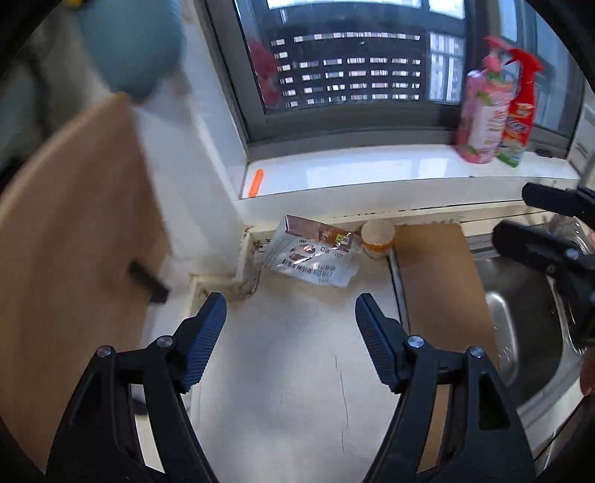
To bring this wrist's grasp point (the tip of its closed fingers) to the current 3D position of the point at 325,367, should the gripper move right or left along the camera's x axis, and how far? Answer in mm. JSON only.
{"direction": "right", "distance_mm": 48}

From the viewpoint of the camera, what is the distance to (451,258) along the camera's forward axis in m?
0.368

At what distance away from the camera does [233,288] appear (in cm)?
39.8

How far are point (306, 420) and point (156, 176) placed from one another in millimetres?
393

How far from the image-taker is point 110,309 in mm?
157

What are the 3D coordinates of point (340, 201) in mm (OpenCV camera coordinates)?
(84, -57, 412)

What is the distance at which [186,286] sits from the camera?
380mm

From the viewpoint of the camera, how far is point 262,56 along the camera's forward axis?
1.141 feet

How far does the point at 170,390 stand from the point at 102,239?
0.166m

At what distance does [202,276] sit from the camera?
1.314 ft

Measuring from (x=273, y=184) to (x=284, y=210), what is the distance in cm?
5.1

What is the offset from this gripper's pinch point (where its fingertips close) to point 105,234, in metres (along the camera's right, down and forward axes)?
(-0.166, -0.033, 0.019)

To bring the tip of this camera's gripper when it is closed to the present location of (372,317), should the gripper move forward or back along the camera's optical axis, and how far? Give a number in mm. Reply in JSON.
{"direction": "back", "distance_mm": 37}

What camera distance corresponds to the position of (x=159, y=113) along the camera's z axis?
201 mm

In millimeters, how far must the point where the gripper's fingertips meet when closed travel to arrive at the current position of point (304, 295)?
271

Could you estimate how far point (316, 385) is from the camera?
0.961 ft

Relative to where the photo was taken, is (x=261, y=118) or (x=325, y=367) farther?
(x=261, y=118)

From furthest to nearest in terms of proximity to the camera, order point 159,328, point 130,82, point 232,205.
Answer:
1. point 232,205
2. point 159,328
3. point 130,82

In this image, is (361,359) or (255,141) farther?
(255,141)

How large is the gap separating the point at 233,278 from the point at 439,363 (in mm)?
367

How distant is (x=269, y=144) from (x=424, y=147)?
0.338 metres

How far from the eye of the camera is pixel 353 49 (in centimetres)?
33.5

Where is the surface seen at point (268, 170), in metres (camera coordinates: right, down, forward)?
(-0.051, -0.123, 0.439)

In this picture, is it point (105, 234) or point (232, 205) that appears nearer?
point (105, 234)

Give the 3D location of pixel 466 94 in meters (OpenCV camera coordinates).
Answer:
(0.371, -0.300, 0.317)

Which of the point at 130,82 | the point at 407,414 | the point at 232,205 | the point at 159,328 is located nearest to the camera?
the point at 407,414

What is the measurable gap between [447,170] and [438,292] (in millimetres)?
236
